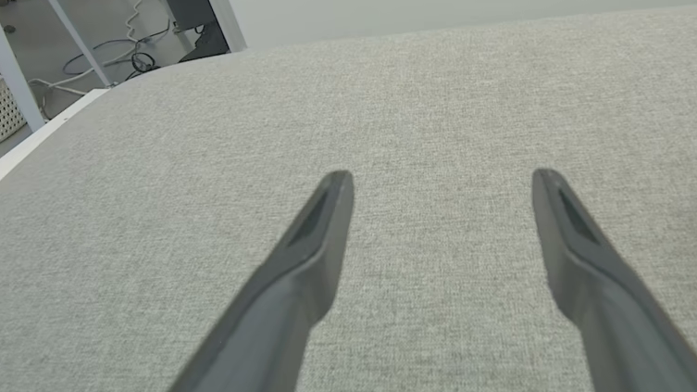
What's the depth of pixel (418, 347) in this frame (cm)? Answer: The camera is 17.5 cm from pixel (418, 347).
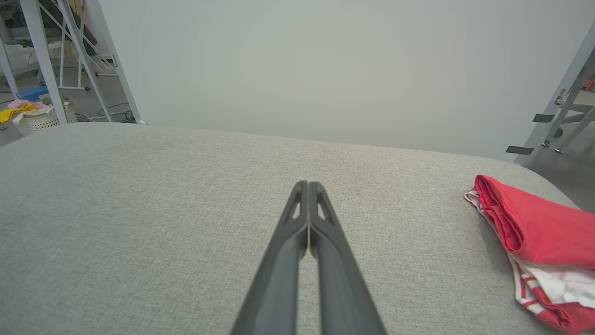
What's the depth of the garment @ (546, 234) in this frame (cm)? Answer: The camera is 23.1 cm from the garment @ (546, 234).
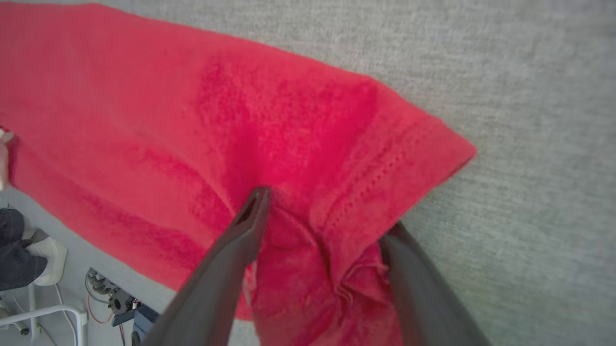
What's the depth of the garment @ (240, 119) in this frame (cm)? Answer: The camera is 10.1 cm from the garment @ (240, 119).
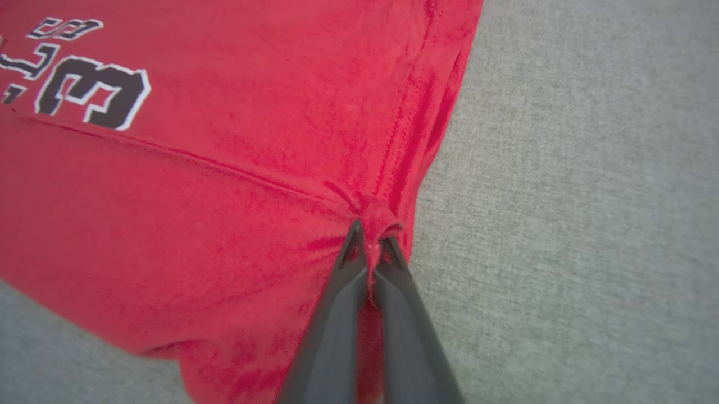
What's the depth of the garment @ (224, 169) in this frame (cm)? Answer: The camera is 11.5 cm from the garment @ (224, 169).
